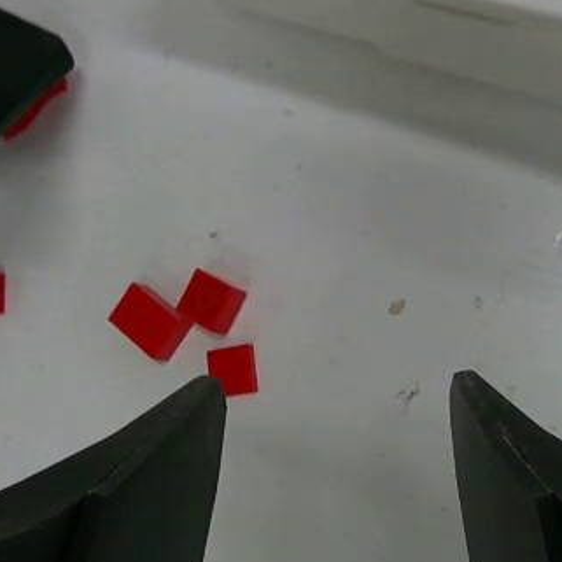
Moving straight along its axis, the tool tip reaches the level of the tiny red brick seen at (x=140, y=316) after 6.4 centimeters.
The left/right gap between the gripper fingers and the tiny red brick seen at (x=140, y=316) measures 6.8 centimeters to the left.
